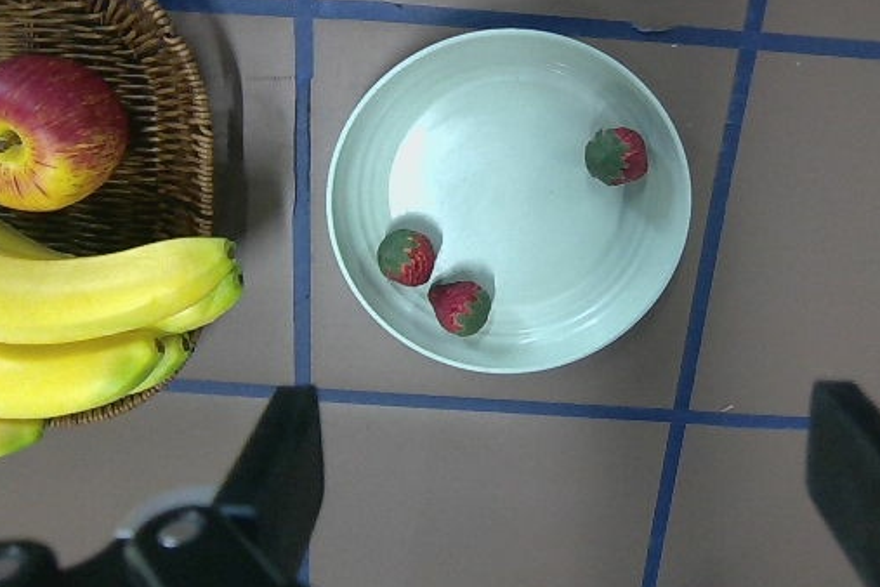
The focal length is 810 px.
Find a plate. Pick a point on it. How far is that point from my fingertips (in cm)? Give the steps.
Where the fingertips would meet: at (563, 395), depth ≈ 15.9 cm
Plate: at (459, 150), depth ≈ 44.9 cm
Forward = object depth - fingertip depth = 44.9 - 15.9 = 29.0 cm
Right of the fingertips ≈ -3.7 cm
Down from the fingertips ≈ -6.5 cm
Total distance = √(forward² + right² + down²) = √(29.0² + (-3.7)² + (-6.5)²) = 29.9 cm
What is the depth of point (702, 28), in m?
0.43
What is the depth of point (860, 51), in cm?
43.8
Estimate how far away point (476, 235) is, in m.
0.47
